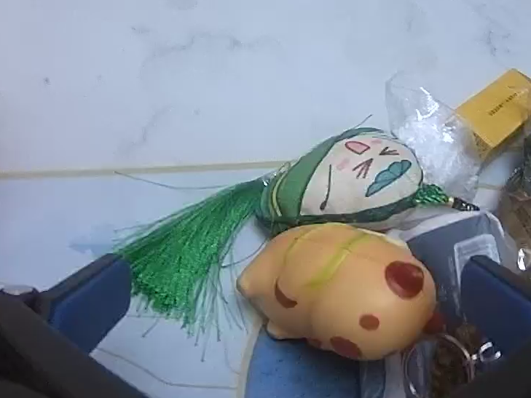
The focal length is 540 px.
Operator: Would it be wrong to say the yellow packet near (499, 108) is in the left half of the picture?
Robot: Yes
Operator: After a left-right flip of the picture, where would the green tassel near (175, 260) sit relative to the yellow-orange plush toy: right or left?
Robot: Right
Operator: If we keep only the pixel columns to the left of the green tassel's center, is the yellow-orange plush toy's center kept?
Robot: No
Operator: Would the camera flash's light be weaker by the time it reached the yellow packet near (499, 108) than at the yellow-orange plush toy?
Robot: Yes
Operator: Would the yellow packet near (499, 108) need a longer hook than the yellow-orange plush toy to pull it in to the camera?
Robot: Yes
